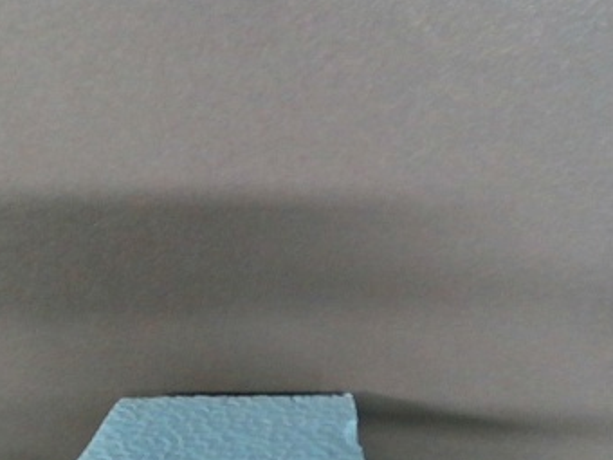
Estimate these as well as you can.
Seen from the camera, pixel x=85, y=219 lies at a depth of 17 centimeters.
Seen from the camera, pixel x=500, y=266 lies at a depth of 16 centimeters.
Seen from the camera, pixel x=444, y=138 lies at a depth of 16 centimeters.
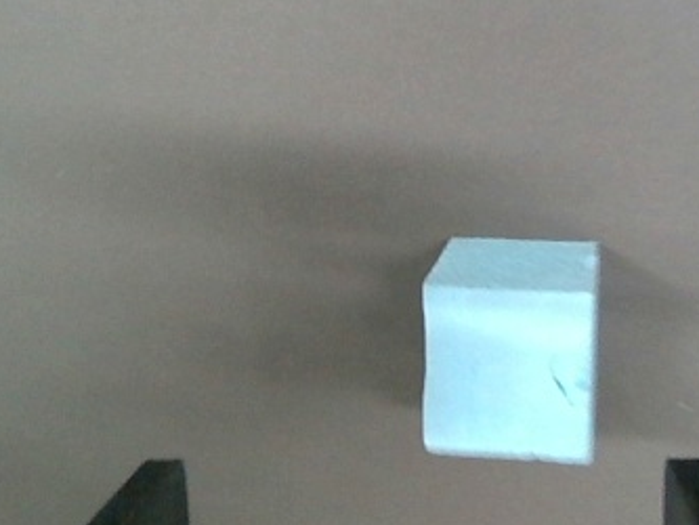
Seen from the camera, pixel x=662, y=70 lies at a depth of 28 centimeters.
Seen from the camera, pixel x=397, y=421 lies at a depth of 36 centimeters.
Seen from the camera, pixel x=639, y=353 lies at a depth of 32 centimeters.
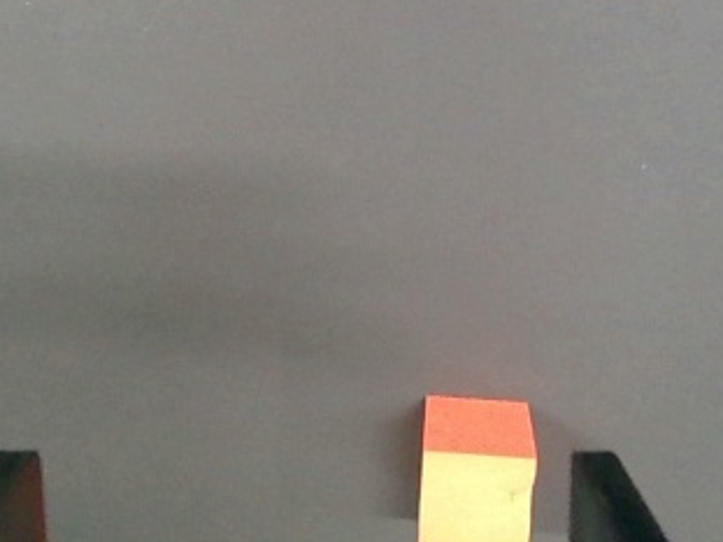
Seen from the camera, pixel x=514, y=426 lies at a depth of 51 centimeters.
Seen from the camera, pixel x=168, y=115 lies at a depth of 50 centimeters.
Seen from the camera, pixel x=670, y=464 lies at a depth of 55 centimeters.
